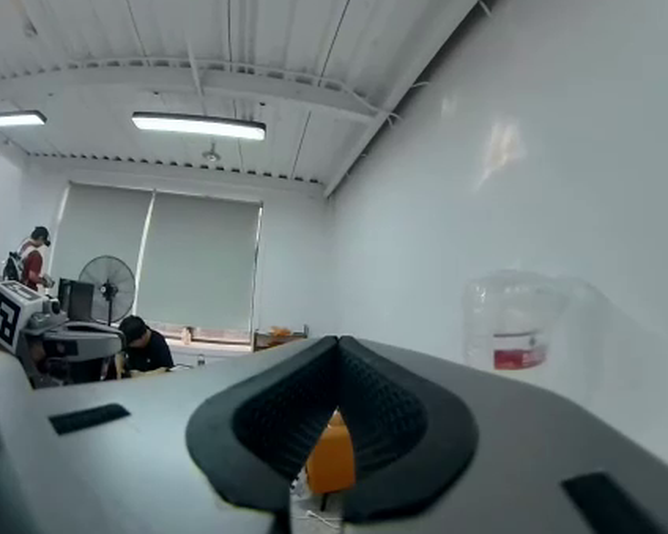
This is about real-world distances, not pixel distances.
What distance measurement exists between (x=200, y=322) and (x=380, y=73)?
3.466 m

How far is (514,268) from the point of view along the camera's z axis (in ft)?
2.575

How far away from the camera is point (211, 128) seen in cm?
154.9

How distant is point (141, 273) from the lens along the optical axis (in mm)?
2869

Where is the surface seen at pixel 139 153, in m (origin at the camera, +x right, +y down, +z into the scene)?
(-2.606, -1.397, 2.435)

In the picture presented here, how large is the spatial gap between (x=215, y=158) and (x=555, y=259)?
259.9 cm

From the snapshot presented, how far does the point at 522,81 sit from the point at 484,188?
0.496 metres

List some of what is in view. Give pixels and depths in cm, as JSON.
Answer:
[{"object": "bottle", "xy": [523, 323], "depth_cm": 51.7}]

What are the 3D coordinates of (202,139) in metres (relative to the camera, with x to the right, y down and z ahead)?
(-1.503, -1.385, 2.252)

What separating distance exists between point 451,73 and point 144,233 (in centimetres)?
395.7

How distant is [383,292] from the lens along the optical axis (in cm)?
186.0

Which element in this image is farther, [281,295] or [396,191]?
[281,295]

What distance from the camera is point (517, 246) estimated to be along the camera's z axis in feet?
2.525

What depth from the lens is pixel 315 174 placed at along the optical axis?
3122mm

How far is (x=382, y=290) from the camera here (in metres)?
1.893

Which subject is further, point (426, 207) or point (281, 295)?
point (281, 295)

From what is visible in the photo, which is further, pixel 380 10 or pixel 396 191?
pixel 396 191

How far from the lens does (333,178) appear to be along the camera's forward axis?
2890 mm
